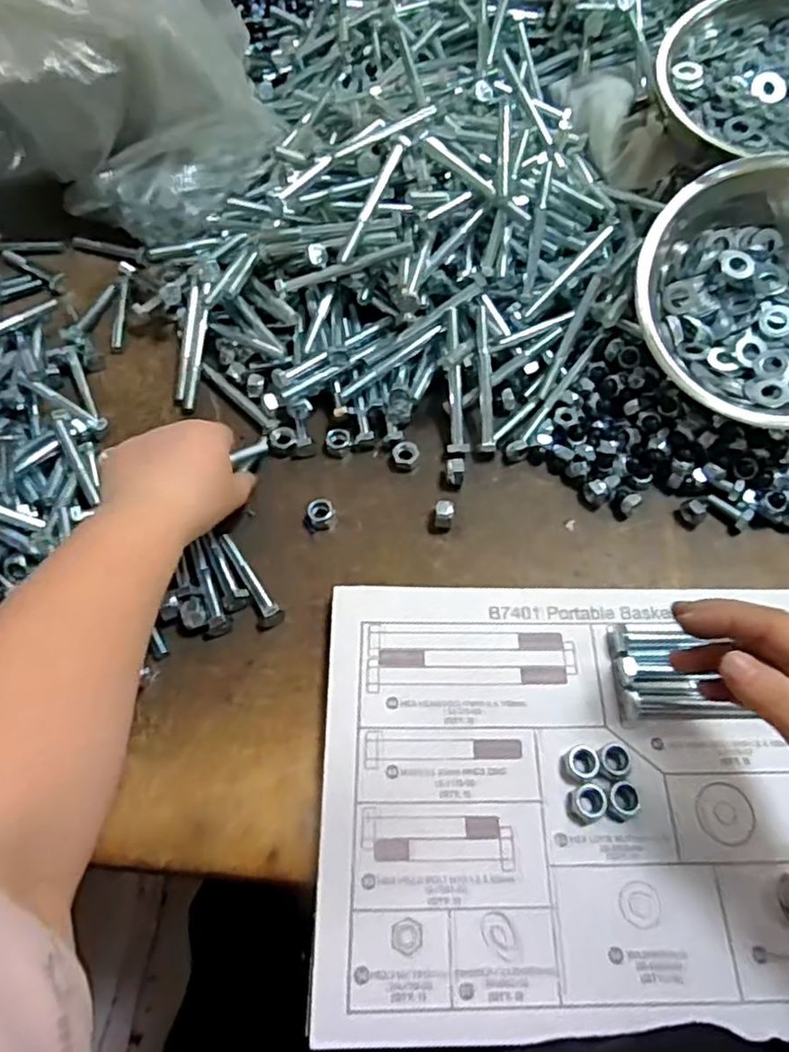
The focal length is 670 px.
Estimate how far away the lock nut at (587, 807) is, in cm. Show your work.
Edge pixels: (587, 783), (587, 825)
Physical size ≈ 2.2 cm
Size in pixels = 825 − 783 = 42 px
Distance = focal length × physical size ÷ size in pixels = 670 × 2.2 ÷ 42 = 35.1 cm
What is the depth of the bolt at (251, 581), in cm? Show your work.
Edge pixels: (225, 533), (273, 626)
Physical size ≈ 6.8 cm
Size in pixels = √((273 − 225)² + (626 − 533)²) = 105 px
Distance = focal length × physical size ÷ size in pixels = 670 × 6.8 ÷ 105 = 43.4 cm
